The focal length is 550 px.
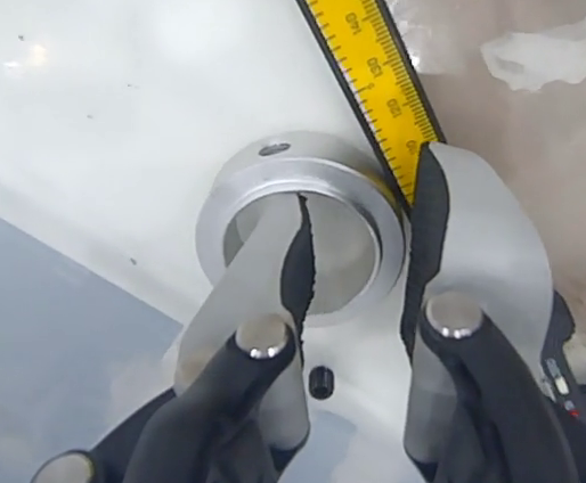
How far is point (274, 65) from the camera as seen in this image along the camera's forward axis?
0.118 m

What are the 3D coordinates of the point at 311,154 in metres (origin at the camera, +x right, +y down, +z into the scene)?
(0.005, -0.019, 0.120)

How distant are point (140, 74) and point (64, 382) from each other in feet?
0.234

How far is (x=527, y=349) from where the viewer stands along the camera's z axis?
0.302 ft

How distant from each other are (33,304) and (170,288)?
0.110 feet

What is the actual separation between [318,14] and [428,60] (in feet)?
0.086

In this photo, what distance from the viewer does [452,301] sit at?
0.282ft

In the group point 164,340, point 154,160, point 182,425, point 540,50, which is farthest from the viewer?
point 164,340

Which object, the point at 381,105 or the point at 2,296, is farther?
the point at 2,296

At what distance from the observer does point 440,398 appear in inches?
3.28

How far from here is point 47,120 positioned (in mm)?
131

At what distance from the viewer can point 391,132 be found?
11.5 cm

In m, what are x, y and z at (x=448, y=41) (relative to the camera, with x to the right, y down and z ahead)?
(0.033, -0.042, 0.110)

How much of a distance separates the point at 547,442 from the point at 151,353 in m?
0.107

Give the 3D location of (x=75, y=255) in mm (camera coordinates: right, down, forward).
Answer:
(-57, 4, 152)

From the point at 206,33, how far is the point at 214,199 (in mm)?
37

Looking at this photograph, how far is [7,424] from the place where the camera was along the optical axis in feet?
0.385

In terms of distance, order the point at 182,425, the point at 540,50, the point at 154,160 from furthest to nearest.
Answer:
the point at 154,160 > the point at 540,50 > the point at 182,425

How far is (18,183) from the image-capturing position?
0.141 metres

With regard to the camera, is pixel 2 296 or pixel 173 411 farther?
pixel 2 296

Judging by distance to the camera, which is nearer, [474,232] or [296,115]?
[474,232]

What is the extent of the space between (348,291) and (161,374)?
2.15 inches

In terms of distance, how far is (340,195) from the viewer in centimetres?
12.0
